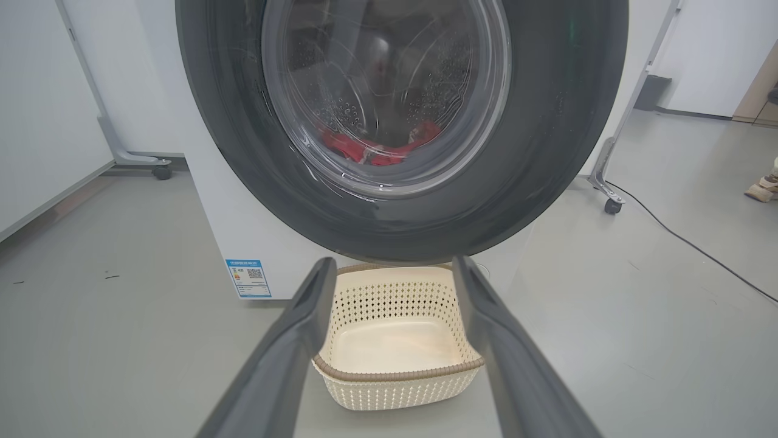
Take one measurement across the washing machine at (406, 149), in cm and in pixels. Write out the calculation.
Physical span ≈ 46.4 cm
Endpoints: (183, 149), (591, 149)
Span in pixels = 591 - 183 = 408 px
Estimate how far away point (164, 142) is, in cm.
82.0
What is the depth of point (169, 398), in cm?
40.9
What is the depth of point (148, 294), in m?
0.539
